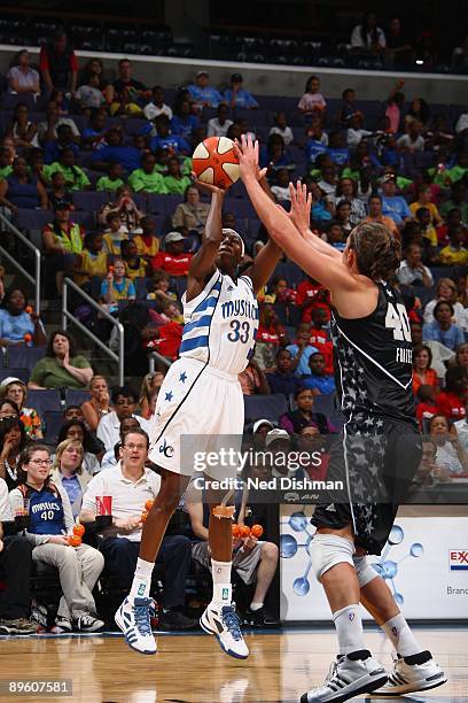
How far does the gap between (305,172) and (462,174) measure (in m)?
2.77

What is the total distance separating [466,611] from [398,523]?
0.97 metres

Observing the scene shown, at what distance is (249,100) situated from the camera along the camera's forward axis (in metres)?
20.8

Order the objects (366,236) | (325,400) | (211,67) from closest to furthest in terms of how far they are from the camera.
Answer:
1. (366,236)
2. (325,400)
3. (211,67)

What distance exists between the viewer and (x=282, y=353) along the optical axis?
13844 mm

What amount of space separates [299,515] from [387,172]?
9.37 meters

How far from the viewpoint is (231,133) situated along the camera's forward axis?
18844mm

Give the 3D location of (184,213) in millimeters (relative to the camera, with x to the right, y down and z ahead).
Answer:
(-674, -1868, 16688)

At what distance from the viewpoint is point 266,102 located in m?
21.3

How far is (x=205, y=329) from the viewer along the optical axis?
7043mm

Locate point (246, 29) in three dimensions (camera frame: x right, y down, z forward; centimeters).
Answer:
(23, -624, 2395)

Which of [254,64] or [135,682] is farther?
[254,64]

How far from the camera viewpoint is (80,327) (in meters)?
14.1

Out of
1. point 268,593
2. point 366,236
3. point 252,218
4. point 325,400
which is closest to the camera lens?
point 366,236

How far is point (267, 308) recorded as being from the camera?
579 inches

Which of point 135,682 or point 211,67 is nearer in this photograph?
point 135,682

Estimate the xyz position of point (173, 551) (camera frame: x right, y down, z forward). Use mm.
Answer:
(-479, 1593, 9828)

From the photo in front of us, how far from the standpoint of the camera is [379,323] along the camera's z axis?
593cm

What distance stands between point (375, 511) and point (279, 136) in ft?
45.4

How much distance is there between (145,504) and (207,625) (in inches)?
125

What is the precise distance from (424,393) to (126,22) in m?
11.8

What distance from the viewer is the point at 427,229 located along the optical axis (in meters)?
18.3
